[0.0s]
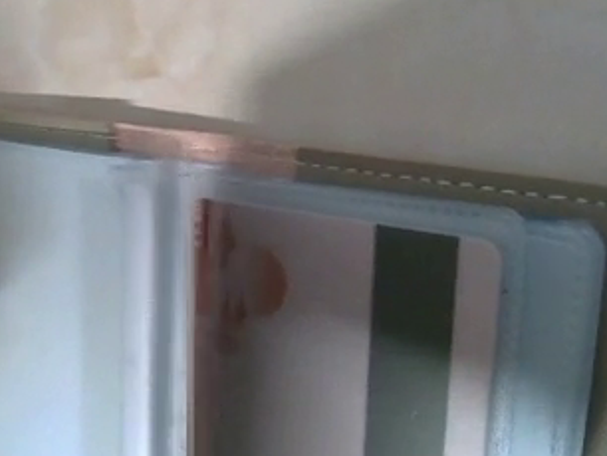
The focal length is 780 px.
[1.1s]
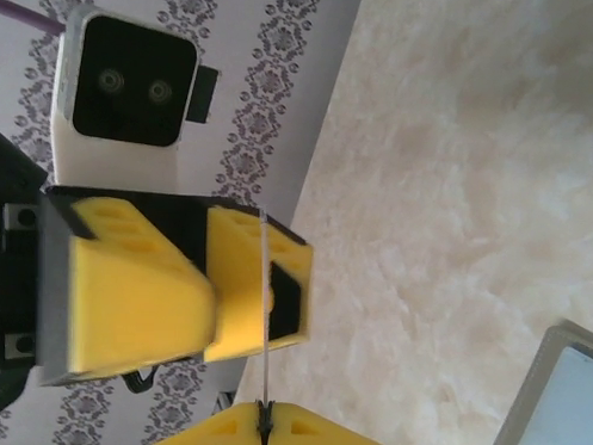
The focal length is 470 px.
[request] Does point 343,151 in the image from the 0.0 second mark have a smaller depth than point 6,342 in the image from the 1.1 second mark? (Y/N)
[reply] Y
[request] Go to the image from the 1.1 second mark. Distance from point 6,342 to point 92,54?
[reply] 10.6 centimetres
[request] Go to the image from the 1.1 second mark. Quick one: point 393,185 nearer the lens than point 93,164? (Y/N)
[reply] N
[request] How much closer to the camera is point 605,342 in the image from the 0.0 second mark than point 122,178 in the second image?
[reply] 7.7 centimetres
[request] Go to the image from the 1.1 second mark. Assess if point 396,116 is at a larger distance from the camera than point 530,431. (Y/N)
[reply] Y
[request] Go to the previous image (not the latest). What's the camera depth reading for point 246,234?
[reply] 13.0 centimetres
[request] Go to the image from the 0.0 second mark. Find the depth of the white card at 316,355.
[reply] 12.5 centimetres
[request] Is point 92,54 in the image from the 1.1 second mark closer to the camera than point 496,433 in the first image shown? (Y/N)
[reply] N
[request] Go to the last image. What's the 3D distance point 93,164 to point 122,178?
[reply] 1.2 centimetres
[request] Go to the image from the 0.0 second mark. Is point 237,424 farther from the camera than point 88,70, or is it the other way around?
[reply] point 88,70
